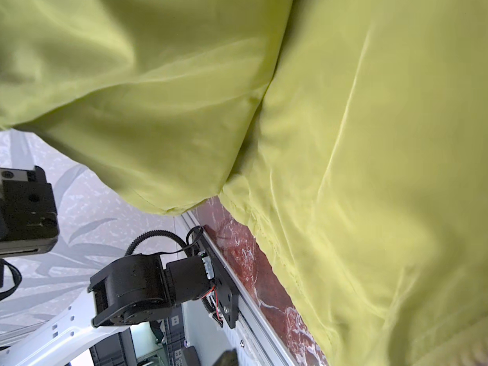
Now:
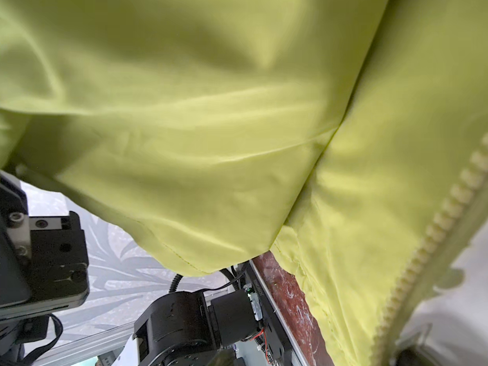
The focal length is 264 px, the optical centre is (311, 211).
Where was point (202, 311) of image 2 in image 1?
[159, 272]
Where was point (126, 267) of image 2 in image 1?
[74, 253]
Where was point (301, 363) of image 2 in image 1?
[247, 302]
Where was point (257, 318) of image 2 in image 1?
[209, 277]
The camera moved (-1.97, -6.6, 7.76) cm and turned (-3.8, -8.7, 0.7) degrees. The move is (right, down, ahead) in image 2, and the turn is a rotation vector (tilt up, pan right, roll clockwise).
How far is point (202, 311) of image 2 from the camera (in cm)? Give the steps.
Match in image 1: (159, 272)
Lens distortion: small, but non-square pixels can throw off triangulation
Estimated depth ≈ 34.2 cm
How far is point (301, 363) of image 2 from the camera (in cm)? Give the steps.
Match in image 1: (247, 302)
Lens distortion: small, but non-square pixels can throw off triangulation
Estimated depth ≈ 28.0 cm
